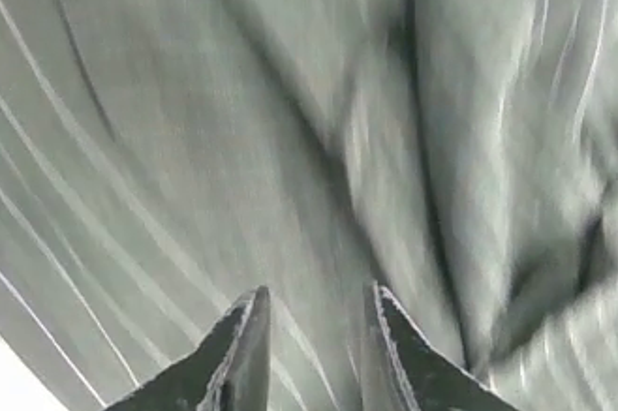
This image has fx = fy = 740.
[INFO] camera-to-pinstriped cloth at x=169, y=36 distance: 0.204 metres
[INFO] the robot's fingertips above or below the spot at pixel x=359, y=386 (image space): above
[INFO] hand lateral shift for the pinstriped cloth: 0.040 metres to the left
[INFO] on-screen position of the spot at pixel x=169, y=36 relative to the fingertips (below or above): above
